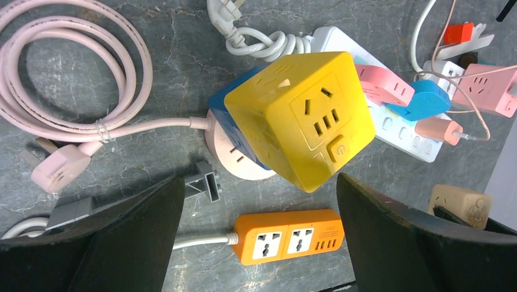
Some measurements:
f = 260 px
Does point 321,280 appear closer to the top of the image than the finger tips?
no
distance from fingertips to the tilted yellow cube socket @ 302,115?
1.7 inches
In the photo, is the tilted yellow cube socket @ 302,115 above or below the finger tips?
above
